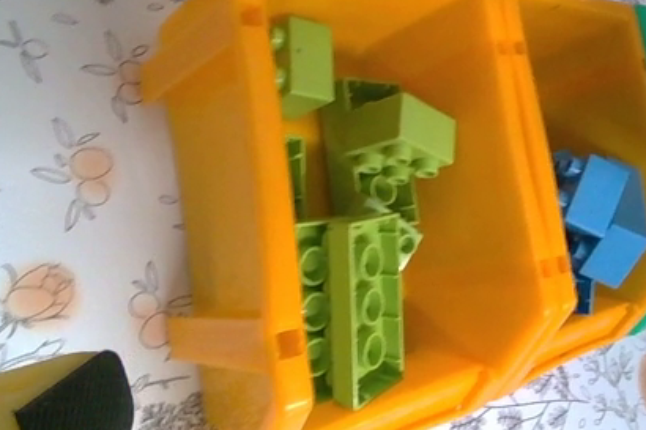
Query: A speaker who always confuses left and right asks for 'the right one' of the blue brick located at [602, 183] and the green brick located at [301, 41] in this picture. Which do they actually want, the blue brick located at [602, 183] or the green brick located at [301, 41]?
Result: the green brick
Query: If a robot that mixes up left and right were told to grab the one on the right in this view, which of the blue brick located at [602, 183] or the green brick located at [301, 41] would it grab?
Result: the green brick
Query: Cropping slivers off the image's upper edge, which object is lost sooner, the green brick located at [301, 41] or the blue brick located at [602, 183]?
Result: the green brick
